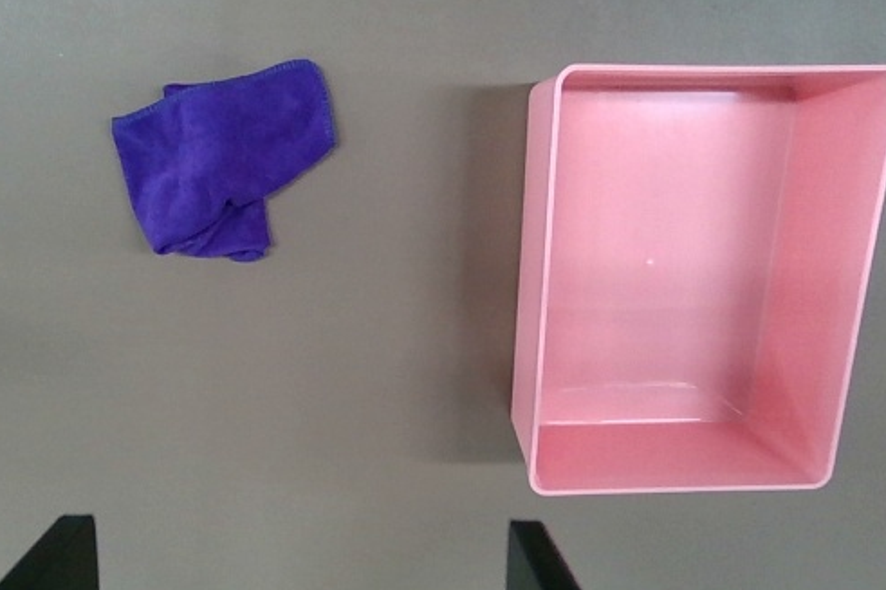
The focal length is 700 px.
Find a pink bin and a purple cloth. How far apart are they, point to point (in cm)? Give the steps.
Pink bin: pixel (702, 201), depth ≈ 58.7 cm
Purple cloth: pixel (217, 147), depth ≈ 54.6 cm
Gap in the image plane ≈ 40.3 cm
Depth gap = 58.7 - 54.6 = 4.1 cm
Distance = sqrt(gap in the image plane^2 + depth gap^2) = sqrt(40.3^2 + 4.1^2) = 40.5 cm
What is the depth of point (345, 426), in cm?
63.3
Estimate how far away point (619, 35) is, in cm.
55.3
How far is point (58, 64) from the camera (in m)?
0.547
